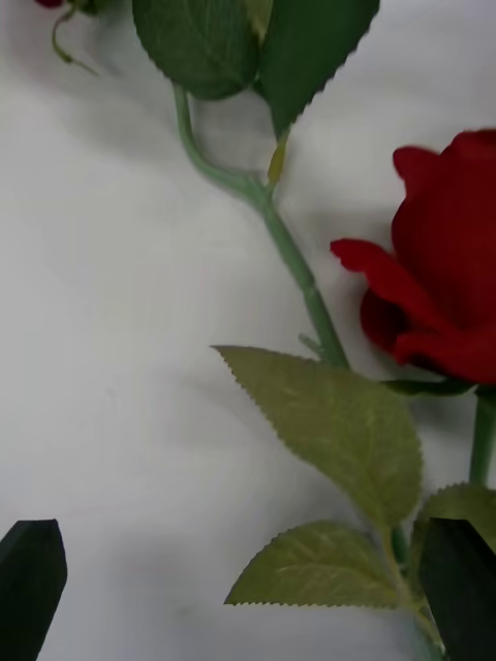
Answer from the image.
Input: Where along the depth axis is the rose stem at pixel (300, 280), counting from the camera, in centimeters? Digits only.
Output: 14.2
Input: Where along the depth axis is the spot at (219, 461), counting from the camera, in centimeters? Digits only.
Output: 14.5
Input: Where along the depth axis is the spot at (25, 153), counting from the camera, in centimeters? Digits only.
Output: 15.1
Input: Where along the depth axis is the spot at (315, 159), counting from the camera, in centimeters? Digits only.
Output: 14.3
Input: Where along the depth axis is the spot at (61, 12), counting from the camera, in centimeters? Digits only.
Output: 15.1
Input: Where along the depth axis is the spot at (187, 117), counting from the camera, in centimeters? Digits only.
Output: 14.3
